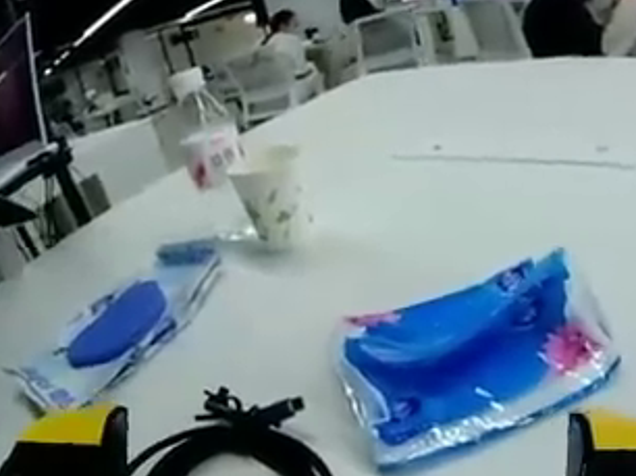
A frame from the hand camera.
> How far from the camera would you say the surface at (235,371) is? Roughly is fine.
around 27 centimetres
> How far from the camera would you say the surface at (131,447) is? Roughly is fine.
around 23 centimetres
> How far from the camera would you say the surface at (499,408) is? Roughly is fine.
around 18 centimetres
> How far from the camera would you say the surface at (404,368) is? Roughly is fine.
around 20 centimetres
